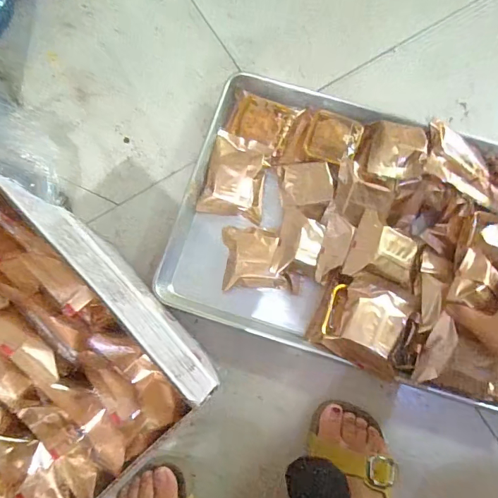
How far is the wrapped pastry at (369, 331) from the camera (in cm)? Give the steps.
Opposite edges: (315, 310), (418, 353)
True span ≈ 16.4 cm
Span in pixels = sqrt((418 - 315)^2 + (353 - 310)^2) = 112 px
Focal length ≈ 410 px
Distance = focal length * true span / span in pixels = 410 * 16.4 / 112 = 60.0 cm
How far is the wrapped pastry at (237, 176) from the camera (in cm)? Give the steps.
Opposite edges: (242, 138), (226, 215)
True span ≈ 12.7 cm
Span in pixels = sqrt((242 - 226)^2 + (215 - 138)^2) = 79 px
Distance = focal length * true span / span in pixels = 410 * 12.7 / 79 = 65.9 cm
